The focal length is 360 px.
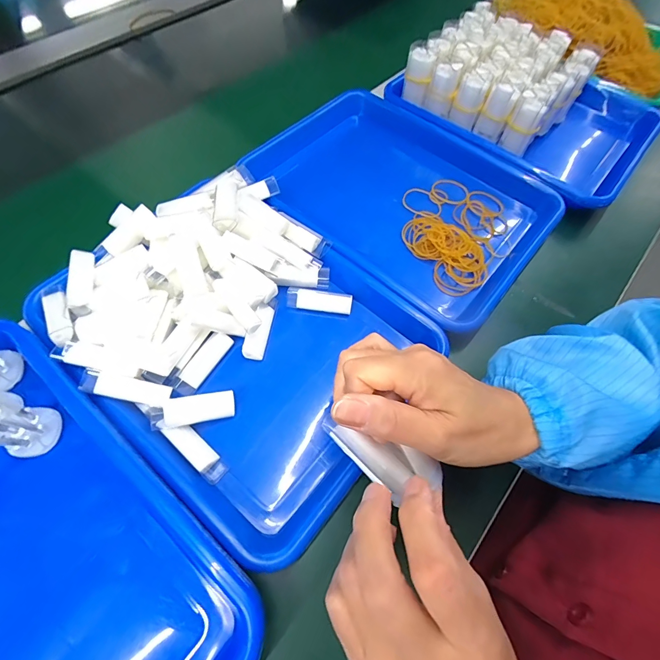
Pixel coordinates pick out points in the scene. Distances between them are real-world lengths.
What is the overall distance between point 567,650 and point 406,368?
0.170m

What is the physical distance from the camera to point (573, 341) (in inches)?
10.02

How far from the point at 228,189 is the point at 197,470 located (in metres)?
0.267

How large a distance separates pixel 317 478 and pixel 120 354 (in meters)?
0.196

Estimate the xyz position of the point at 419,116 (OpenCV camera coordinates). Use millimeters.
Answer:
(119, -283, 472)

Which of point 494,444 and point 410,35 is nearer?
point 494,444

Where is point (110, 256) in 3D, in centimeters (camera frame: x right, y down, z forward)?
(-21.0, -7.0, 34.0)

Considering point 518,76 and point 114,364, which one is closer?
point 114,364

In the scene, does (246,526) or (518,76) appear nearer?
(246,526)

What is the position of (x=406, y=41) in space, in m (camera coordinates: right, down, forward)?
(0.199, -0.747, 0.920)

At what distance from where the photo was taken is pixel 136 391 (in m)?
0.291

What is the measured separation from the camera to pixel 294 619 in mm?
257

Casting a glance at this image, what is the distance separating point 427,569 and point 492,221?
15.52 inches

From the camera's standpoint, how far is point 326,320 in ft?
1.182

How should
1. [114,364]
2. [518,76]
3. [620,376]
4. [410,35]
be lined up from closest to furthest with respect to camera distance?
1. [620,376]
2. [114,364]
3. [518,76]
4. [410,35]

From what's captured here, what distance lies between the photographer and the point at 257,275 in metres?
0.339

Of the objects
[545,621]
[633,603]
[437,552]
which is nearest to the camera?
[437,552]

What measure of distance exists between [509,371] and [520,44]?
0.494 m

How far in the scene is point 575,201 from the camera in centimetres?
42.3

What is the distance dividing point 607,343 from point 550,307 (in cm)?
14.6

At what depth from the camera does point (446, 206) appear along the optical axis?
434mm

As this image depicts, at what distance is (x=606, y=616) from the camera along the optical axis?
18.5cm

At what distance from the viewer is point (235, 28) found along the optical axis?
1333mm
